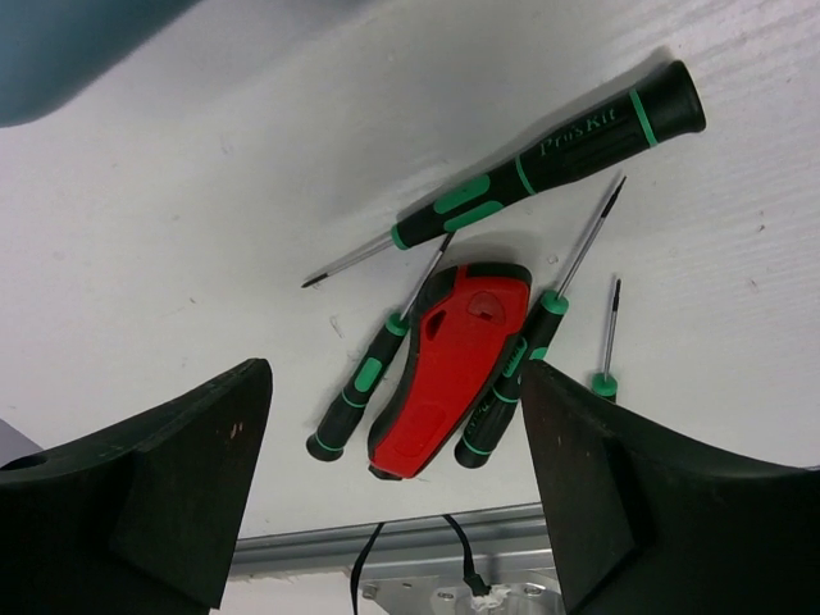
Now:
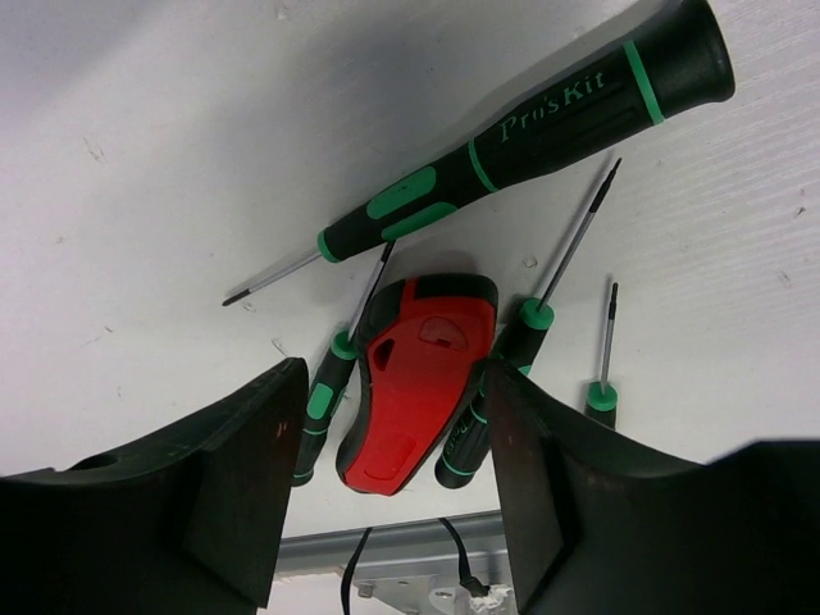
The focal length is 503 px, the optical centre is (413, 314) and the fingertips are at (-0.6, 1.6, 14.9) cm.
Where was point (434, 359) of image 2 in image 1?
[476, 331]
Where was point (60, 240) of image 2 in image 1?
[176, 217]
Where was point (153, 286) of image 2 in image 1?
[242, 264]
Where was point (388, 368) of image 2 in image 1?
[436, 338]
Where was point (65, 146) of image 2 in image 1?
[204, 141]
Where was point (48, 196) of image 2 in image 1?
[177, 180]
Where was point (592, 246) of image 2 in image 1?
[601, 249]
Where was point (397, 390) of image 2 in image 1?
[440, 360]
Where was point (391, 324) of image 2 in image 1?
[446, 297]
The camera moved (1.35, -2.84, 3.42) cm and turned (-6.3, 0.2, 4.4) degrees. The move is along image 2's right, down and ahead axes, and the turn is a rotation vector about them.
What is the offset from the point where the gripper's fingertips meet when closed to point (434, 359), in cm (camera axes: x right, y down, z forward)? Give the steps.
Match in image 1: (476, 331)
Lens distortion: small
Without the rotation = (476, 331) rotated by (6.3, -0.2, -4.4) degrees = (473, 271)
Disparity in y = 271 - 359 = -88 px
Pixels from centre = 271 - 314 = -43 px
Depth = (focal length · move down - pixels from centre · move ahead) / disparity = (503 · (-2.84) - (-43) · 3.42) / (-88) = (-1428.52 - (-147.06)) / (-88) = -1281.46 / (-88) = 14.6 cm
Right of the camera = (x - centre x) · depth / focal length = (434 - 413) · 14.6 / 503 = 0.6 cm
Down from the camera = (y - centre y) · depth / focal length = (359 - 314) · 14.6 / 503 = 1.3 cm
Offset = (right, down, depth) - fingertips = (0.6, 1.3, 14.6) - (-0.6, 1.6, 14.9) = (1.2, -0.3, -0.3) cm
Between the fingers? yes
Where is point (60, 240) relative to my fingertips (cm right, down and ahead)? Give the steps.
Match in image 1: (176, 217)
Lens distortion: small
Without the rotation = (176, 217) rotated by (6.3, -0.2, -4.4) degrees = (159, 177)
Disparity in x = 159 - 60 = 99 px
Pixels from centre = 159 - 413 = -254 px
Depth = (focal length · move right - pixels from centre · move ahead) / disparity = (503 · 1.35 - (-254) · 3.42) / 99 = (679.05 - (-868.68)) / 99 = 1547.73 / 99 = 15.6 cm
Right of the camera ≈ -11.1 cm
Down from the camera ≈ -2.4 cm
Offset = (right, down, depth) - fingertips = (-11.1, -2.4, 15.6) - (-0.6, 1.6, 14.9) = (-10.5, -4.0, 0.7) cm
Between the fingers? no
